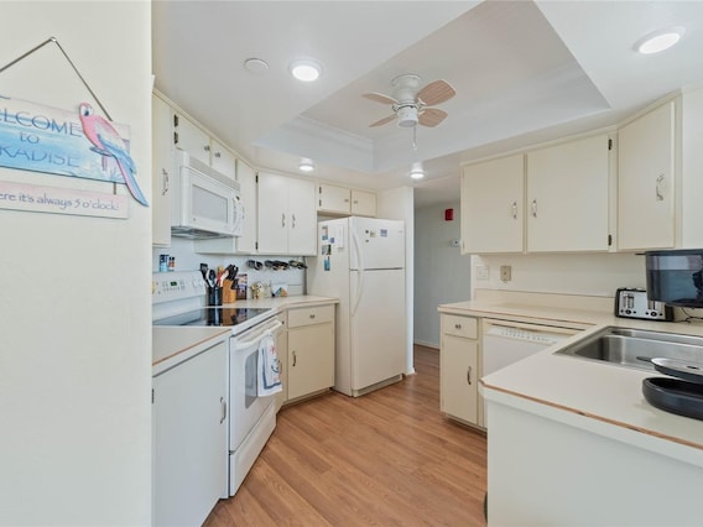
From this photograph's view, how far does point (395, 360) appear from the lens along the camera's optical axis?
334cm

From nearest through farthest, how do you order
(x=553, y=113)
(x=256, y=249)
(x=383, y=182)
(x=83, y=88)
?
(x=83, y=88)
(x=553, y=113)
(x=256, y=249)
(x=383, y=182)

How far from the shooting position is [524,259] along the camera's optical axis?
2733mm

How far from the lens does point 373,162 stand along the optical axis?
10.3ft

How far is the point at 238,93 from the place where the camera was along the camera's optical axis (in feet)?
5.60

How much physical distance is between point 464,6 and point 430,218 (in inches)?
150

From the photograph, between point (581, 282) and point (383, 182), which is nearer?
point (581, 282)

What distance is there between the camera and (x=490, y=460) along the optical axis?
38.3 inches

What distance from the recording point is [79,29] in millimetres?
598

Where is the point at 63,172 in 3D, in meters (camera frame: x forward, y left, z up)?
(0.59, 0.53, 0.17)

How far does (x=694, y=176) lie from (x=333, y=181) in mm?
2596

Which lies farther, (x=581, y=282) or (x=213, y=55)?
(x=581, y=282)

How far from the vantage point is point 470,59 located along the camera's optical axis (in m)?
1.91

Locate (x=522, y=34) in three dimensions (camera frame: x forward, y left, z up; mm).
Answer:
(1693, -896, 1202)

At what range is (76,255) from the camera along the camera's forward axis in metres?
0.60

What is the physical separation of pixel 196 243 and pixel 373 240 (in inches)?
61.2

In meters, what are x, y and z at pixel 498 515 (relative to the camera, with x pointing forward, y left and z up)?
(0.94, -0.43, -0.73)

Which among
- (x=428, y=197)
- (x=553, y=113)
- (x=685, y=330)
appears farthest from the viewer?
(x=428, y=197)

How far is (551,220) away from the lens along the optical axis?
7.61 ft

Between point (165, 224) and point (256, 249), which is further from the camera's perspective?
point (256, 249)

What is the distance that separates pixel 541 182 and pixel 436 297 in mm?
2612

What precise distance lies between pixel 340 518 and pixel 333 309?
1.72 meters

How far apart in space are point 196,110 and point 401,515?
2.46 m
